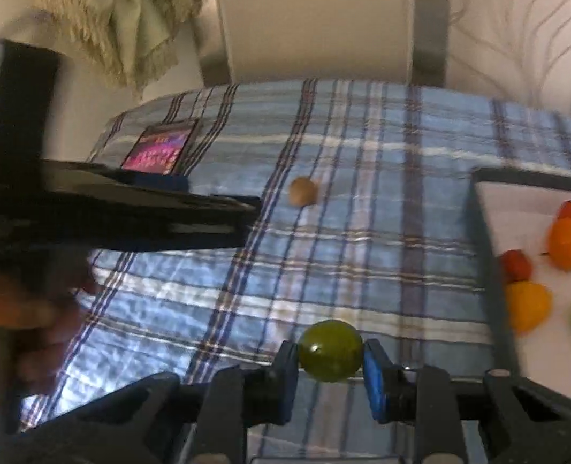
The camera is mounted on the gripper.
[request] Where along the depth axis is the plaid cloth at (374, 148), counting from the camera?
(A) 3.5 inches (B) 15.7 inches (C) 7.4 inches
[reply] (B)
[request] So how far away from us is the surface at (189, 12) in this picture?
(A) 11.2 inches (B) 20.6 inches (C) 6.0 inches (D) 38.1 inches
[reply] (B)
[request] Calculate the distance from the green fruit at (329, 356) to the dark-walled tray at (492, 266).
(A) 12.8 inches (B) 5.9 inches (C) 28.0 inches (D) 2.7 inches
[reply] (B)
